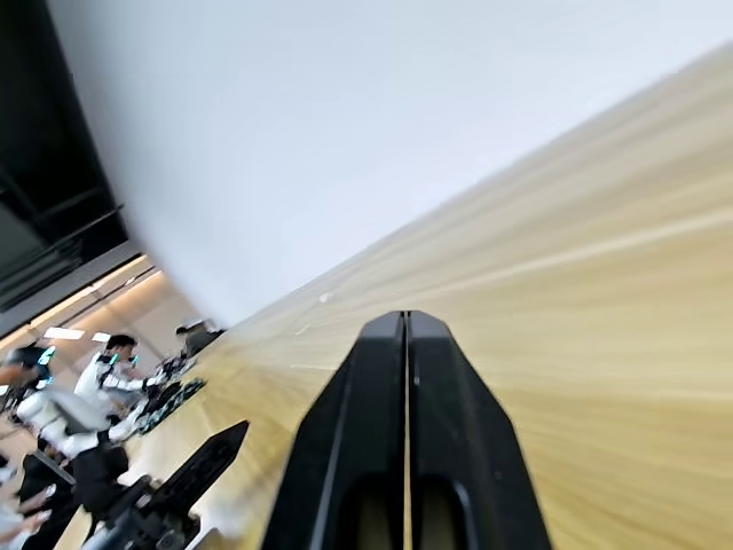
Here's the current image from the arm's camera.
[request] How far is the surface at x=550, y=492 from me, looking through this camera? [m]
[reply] 0.117m
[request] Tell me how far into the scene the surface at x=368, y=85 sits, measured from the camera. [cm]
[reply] 61.7cm
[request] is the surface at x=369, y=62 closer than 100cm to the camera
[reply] Yes
